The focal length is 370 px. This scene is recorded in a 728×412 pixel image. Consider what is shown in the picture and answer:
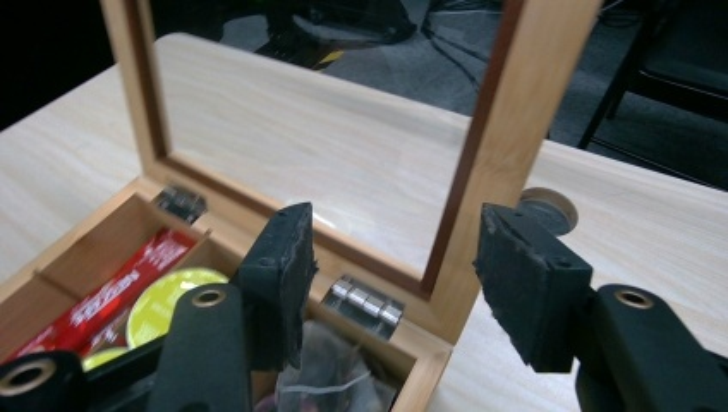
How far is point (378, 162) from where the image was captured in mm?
349

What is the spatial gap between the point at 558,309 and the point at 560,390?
0.20 m

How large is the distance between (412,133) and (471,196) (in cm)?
24.5

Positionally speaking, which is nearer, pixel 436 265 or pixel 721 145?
pixel 436 265

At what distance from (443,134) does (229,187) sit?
0.736ft

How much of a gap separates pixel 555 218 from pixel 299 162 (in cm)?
22.9

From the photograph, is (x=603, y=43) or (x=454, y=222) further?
(x=603, y=43)

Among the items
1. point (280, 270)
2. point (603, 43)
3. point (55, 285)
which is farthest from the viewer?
point (603, 43)

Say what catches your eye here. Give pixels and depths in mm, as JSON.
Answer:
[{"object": "hinge", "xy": [364, 301], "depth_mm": 185}]

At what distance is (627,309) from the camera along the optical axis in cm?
6.1

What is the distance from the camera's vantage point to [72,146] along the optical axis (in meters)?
0.39

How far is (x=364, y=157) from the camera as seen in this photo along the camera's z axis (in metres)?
0.35

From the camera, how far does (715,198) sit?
0.978ft

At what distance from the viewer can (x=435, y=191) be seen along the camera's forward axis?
1.056 feet

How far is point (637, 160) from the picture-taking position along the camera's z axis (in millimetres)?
1137

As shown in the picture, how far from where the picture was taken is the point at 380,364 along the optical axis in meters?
0.20

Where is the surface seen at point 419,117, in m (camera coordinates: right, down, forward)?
(0.058, -0.090, 0.384)

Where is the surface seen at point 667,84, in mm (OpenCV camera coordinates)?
(623, -247, 759)
